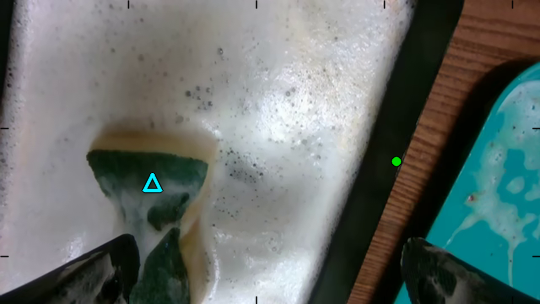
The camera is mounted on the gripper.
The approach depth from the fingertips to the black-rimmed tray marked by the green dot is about 0.044 m.
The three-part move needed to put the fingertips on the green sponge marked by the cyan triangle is 0.052 m left, 0.007 m up and 0.032 m forward.
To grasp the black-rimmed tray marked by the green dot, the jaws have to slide right.
